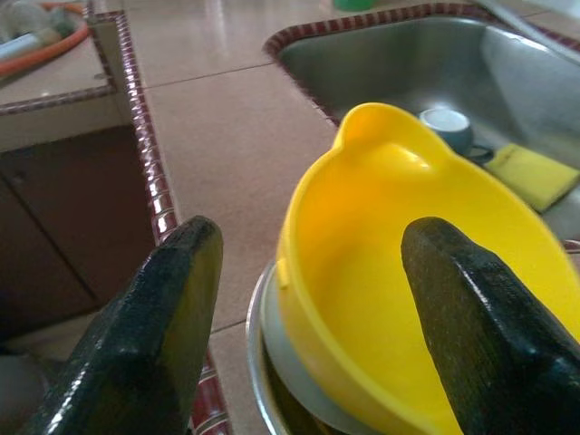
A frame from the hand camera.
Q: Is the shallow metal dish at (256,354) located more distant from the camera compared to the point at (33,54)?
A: no
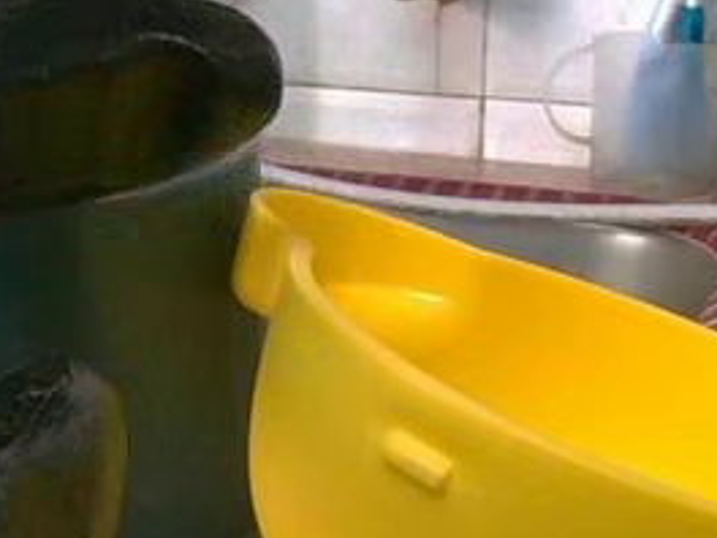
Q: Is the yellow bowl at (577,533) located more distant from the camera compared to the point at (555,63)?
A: no
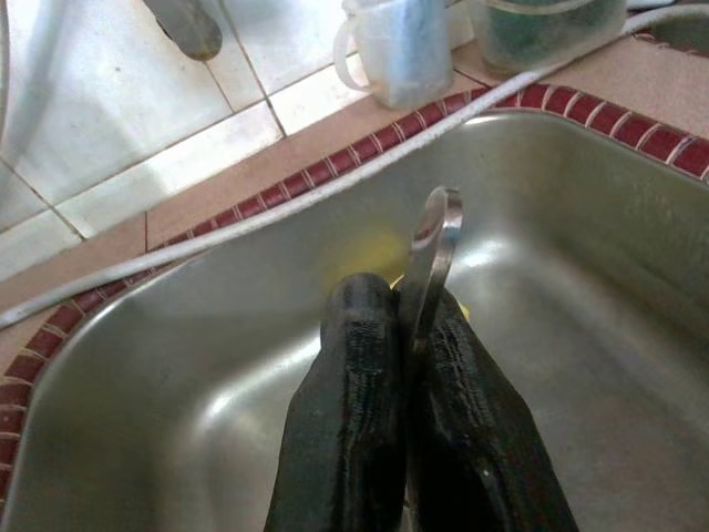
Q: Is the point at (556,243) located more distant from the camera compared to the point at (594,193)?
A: yes
